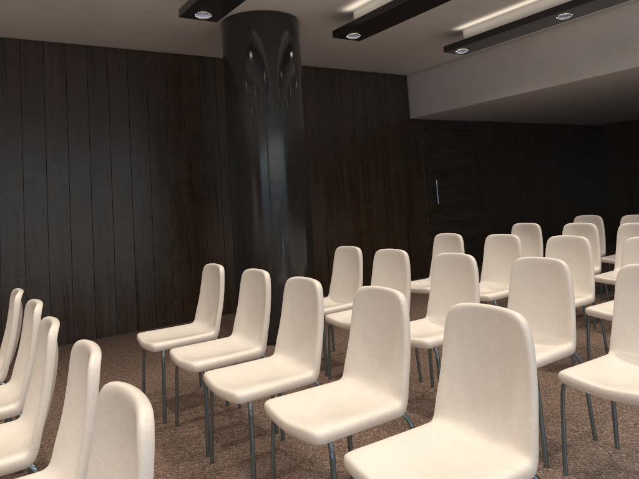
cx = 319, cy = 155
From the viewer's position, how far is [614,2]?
5.03 metres

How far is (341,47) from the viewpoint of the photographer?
6.78m

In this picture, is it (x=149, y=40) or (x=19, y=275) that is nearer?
(x=19, y=275)

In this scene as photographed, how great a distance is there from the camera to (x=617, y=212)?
11318mm

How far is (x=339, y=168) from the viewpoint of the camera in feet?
25.3

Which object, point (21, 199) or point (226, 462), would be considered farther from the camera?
point (21, 199)

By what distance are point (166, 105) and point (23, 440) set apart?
4.68m

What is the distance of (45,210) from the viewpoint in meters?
5.60

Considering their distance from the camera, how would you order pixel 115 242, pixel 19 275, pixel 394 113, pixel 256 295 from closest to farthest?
1. pixel 256 295
2. pixel 19 275
3. pixel 115 242
4. pixel 394 113

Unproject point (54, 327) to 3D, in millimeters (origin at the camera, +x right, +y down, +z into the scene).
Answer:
(-1017, 661, 2101)

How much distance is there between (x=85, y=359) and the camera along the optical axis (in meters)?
1.77

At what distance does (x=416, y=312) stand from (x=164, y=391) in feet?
10.8

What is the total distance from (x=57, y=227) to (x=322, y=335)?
4.02 meters

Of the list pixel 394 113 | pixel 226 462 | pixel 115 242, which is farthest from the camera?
pixel 394 113

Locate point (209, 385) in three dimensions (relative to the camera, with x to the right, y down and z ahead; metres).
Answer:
(-0.53, 1.12, 2.65)

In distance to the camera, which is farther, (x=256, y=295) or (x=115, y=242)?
(x=115, y=242)

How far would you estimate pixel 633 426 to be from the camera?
289 centimetres

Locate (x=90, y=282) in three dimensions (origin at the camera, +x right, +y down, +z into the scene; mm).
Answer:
(-2418, 1341, 5766)

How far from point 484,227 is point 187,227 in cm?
521

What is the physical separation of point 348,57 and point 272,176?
2.72m

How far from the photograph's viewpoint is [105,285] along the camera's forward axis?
5.84 m

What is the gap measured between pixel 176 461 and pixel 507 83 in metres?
5.85

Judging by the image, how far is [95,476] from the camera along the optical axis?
1348mm
